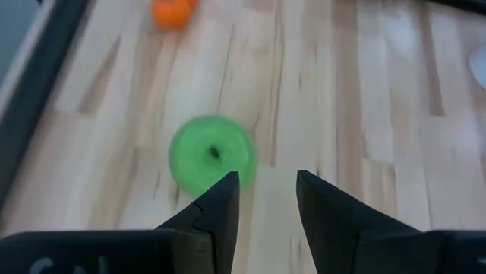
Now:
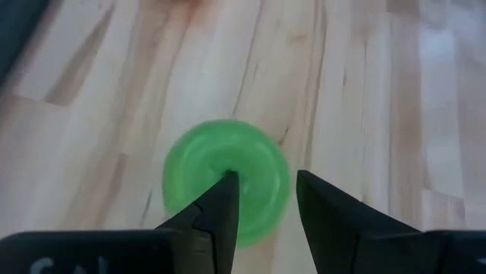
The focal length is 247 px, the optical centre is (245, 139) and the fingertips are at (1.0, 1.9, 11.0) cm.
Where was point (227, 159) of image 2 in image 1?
[214, 147]
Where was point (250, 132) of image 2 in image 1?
[229, 125]
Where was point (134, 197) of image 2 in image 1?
[147, 179]
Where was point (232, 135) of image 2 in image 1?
[216, 128]
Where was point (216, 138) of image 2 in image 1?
[205, 131]
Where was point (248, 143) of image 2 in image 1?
[228, 134]
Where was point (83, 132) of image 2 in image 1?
[106, 133]
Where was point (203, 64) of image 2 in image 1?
[191, 75]
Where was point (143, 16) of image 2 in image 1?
[143, 43]
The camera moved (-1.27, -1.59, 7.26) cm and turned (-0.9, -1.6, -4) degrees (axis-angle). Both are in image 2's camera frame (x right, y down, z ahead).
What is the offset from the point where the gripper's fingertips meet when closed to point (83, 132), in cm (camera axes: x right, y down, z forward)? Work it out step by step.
Same point in image 1: (106, 133)
Lens distortion: small
With the camera's turn undone = (106, 133) rotated by (0.9, 1.6, 4) degrees = (116, 120)
Parallax in x = 116 - 83 = 33 px
Pixels from centre = 116 - 245 = -129 px
Depth = (focal length × move right - pixels from centre × move ahead) / parallax = (247 × (-1.27) - (-129) × 7.26) / 33 = (-313.69 - (-936.54)) / 33 = 622.85 / 33 = 18.9 cm
Right of the camera ≈ -12.6 cm
Down from the camera ≈ -0.5 cm
Offset = (right, down, depth) - fingertips = (-12.6, -0.5, 18.9) - (1.0, 1.9, 11.0) = (-13.6, -2.4, 7.9) cm
Between the fingers? no
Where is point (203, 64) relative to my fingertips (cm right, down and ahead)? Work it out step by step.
Same point in image 1: (191, 75)
Lens distortion: small
With the camera's turn undone = (191, 75) rotated by (0.9, 1.6, 4) degrees = (203, 68)
Parallax in y = 68 - 64 = 4 px, too small to triangulate
Estimated depth ≈ 21.9 cm
Right of the camera = (x - centre x) × depth / focal length = (203 - 245) × 21.9 / 247 = -3.7 cm
Down from the camera = (y - centre y) × depth / focal length = (64 - 139) × 21.9 / 247 = -6.6 cm
Offset = (right, down, depth) - fingertips = (-3.7, -6.6, 21.9) - (1.0, 1.9, 11.0) = (-4.7, -8.5, 10.9) cm
Between the fingers? no
